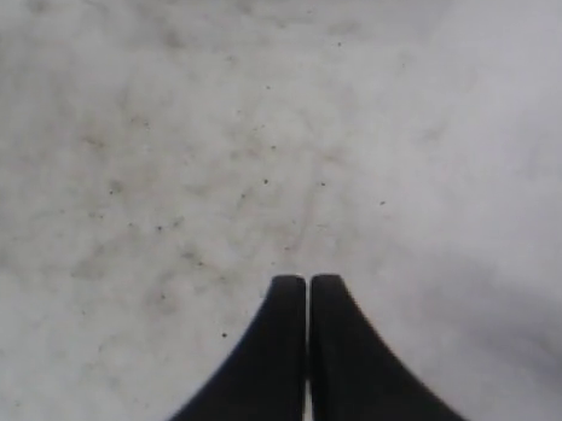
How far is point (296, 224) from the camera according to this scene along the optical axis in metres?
0.242

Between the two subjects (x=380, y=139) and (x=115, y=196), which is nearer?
(x=380, y=139)

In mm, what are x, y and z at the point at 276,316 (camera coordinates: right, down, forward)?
(-1, 17, 99)

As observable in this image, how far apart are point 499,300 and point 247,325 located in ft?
0.319

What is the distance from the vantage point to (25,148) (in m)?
0.279

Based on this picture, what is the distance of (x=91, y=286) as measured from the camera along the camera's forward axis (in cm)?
26.2

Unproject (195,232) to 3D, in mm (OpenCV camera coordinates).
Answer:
(-36, 9, 253)

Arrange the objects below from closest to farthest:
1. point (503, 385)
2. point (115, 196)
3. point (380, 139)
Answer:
point (503, 385)
point (380, 139)
point (115, 196)

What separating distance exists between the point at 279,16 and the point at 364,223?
0.099 meters

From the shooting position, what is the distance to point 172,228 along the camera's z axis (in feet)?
0.839

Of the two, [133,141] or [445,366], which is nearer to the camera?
[445,366]

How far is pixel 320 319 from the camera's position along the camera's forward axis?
0.324 ft

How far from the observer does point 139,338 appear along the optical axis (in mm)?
253

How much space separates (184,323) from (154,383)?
26 millimetres

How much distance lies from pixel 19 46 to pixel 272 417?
0.880 feet

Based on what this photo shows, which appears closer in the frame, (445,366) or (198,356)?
(445,366)

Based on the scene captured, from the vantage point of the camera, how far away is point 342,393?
7.9cm

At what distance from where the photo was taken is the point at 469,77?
232 mm

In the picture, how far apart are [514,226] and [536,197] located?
0.54 inches

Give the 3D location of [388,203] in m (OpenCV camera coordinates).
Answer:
(0.043, -0.003, 0.234)

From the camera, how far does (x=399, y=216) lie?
23.2cm

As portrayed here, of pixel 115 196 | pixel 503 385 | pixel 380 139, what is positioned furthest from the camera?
pixel 115 196

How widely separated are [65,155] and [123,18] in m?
0.069
